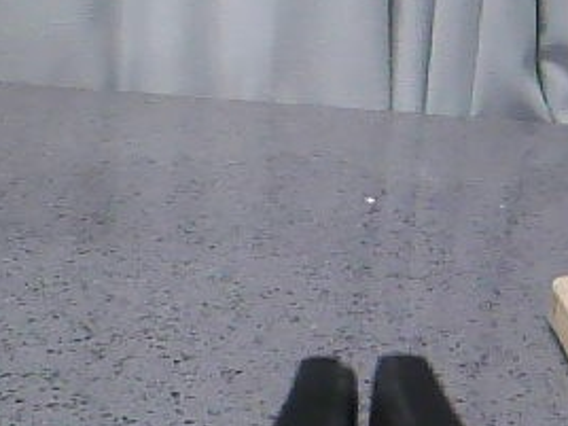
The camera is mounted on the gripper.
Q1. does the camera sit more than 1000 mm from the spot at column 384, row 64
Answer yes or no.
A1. no

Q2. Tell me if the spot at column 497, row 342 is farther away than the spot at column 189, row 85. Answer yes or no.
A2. no

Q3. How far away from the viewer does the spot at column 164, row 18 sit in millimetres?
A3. 744 mm

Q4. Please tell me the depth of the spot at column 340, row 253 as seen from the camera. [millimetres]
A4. 482 mm

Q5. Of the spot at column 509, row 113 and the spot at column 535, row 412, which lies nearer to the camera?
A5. the spot at column 535, row 412

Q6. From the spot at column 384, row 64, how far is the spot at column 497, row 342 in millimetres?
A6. 373 mm

